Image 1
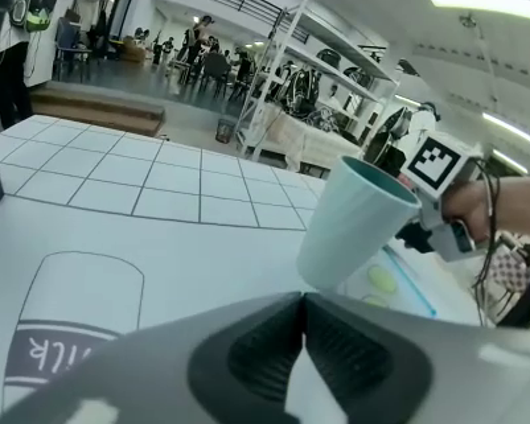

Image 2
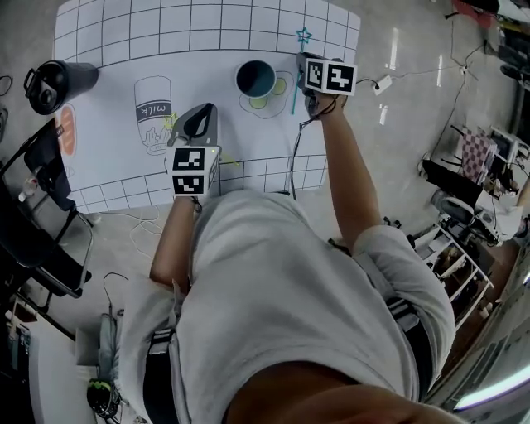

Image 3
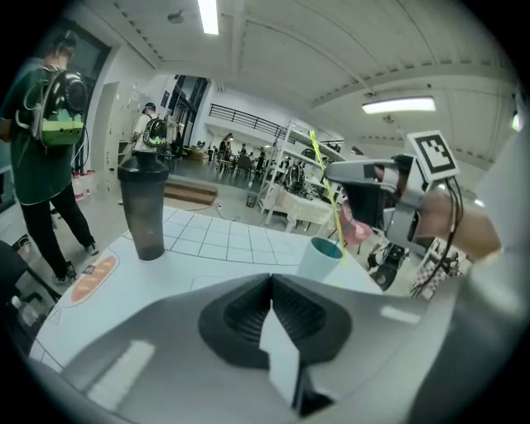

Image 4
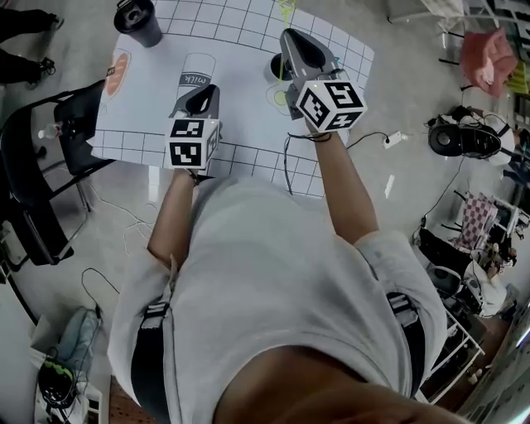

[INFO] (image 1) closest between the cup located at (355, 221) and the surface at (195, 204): the cup located at (355, 221)
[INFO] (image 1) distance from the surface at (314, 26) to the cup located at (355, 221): 2.753 meters
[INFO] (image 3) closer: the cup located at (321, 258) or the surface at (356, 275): the cup located at (321, 258)
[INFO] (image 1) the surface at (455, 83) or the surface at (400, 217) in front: the surface at (400, 217)
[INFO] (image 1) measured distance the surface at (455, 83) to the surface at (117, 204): 5.319 meters
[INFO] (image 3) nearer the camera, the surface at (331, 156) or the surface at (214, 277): the surface at (214, 277)
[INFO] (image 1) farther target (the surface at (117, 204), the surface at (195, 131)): the surface at (195, 131)
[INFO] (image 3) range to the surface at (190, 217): 0.394 meters
